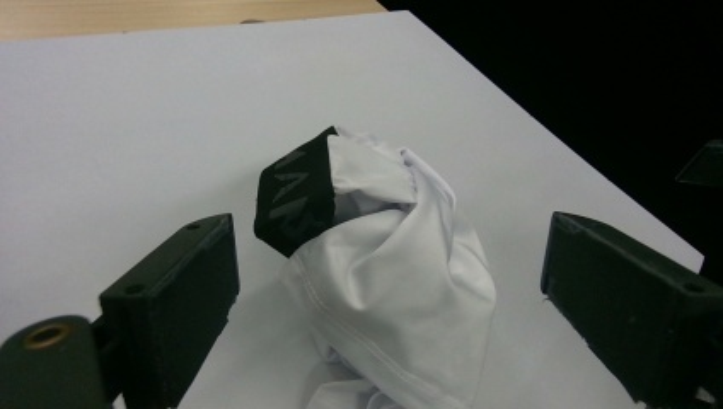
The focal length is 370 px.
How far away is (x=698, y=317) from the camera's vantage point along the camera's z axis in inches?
2.27

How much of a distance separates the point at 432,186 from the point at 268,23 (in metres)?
0.35

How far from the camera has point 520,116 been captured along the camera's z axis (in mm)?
488

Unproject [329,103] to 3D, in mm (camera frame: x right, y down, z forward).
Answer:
(-33, -105, 381)

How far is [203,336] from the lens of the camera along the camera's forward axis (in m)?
0.08

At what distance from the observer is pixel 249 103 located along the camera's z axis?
34.2cm

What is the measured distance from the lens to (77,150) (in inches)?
10.10

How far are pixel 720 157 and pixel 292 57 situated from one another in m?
0.37

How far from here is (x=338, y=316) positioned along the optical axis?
0.15m

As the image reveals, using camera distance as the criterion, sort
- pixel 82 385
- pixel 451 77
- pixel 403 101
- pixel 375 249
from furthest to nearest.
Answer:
pixel 451 77 → pixel 403 101 → pixel 375 249 → pixel 82 385

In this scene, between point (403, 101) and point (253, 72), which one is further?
point (403, 101)

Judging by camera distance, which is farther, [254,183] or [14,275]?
[254,183]

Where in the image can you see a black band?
[294,198]

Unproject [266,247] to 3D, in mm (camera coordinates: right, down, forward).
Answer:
(-66, 30, 260)

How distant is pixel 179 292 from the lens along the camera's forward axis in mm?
70

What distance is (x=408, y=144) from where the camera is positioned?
38.0 cm

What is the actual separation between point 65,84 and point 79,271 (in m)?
0.17

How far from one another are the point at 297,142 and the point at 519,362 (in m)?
0.25
